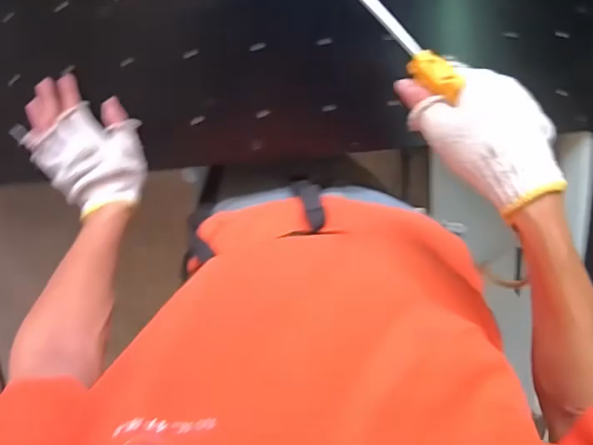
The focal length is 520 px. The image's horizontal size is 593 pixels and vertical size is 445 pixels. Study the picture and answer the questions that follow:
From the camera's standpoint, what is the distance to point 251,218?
56.6 cm

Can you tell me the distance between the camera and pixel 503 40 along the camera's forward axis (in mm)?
585

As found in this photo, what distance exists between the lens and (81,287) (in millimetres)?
465

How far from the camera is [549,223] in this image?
0.357 m

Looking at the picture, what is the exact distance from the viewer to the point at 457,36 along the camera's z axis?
582 mm

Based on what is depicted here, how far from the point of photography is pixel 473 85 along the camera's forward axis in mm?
377

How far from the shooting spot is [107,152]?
57.4 centimetres

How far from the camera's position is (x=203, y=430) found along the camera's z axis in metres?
0.267
